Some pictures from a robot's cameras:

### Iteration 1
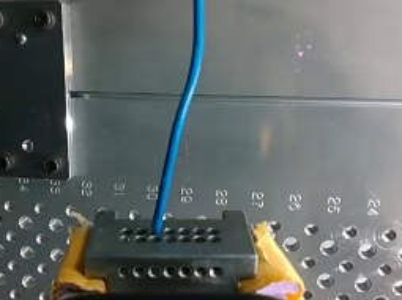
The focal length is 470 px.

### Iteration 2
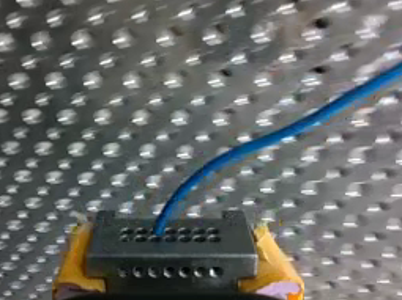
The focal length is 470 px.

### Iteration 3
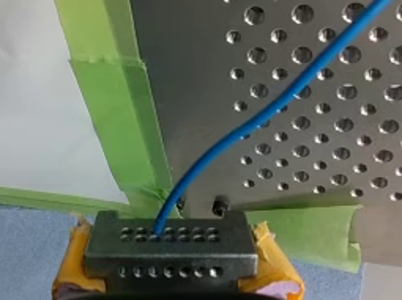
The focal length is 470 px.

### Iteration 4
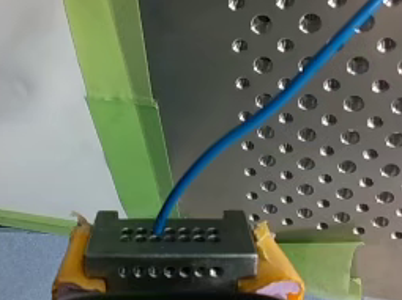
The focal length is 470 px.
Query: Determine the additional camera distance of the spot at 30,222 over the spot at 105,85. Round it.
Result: 14 centimeters.
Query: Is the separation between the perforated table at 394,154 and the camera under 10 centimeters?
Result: No.
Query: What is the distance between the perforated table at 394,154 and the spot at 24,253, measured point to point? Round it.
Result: 33 centimeters.
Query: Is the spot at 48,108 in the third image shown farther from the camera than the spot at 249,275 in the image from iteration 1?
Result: Yes.
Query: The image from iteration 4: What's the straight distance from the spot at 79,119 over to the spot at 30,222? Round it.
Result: 16 centimeters.
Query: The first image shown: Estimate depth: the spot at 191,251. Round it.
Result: 11 centimeters.
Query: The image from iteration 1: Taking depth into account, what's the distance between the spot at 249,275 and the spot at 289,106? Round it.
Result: 16 centimeters.
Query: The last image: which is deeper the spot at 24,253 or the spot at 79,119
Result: The spot at 24,253.
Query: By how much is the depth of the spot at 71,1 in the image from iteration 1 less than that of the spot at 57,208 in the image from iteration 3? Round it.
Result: 13 centimeters.
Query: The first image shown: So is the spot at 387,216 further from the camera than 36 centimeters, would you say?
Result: No.
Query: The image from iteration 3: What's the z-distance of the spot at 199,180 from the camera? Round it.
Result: 31 centimeters.
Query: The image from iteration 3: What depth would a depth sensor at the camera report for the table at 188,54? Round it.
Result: 24 centimeters.
